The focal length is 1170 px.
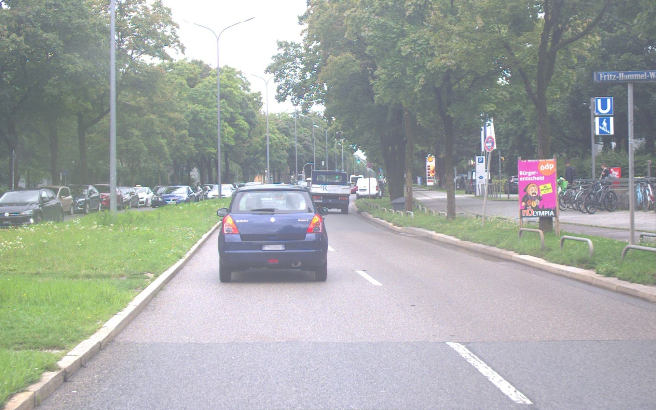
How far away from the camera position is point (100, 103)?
69609 millimetres

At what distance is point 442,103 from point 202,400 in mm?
27855

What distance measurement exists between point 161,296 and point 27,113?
165ft

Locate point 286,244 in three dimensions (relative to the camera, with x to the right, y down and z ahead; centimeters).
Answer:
(-58, 63, 1694)

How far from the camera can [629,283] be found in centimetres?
1674

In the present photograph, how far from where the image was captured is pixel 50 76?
2402 inches

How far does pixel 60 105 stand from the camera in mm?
63715

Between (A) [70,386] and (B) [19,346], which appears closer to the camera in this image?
(A) [70,386]

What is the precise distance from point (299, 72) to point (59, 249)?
41.4 m

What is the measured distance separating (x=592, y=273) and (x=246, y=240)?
18.1 feet

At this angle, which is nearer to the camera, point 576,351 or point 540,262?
point 576,351

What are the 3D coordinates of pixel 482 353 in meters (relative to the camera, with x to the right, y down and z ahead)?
(1.45, 1.40, 10.83)

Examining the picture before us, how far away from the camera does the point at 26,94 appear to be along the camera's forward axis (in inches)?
2392

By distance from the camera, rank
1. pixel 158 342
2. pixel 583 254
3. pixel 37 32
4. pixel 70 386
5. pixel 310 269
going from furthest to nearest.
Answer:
pixel 37 32
pixel 583 254
pixel 310 269
pixel 158 342
pixel 70 386

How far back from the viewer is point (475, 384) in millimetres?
9077

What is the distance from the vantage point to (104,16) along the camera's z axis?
2465 inches

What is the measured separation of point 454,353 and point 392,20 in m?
24.2

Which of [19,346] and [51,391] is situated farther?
[19,346]

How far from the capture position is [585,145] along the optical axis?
79991mm

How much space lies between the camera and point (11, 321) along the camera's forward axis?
11.8 m

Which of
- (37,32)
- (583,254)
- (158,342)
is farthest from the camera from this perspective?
(37,32)

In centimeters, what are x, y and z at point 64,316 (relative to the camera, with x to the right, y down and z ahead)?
(-270, 119, 1210)

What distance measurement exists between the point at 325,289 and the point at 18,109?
45.8m
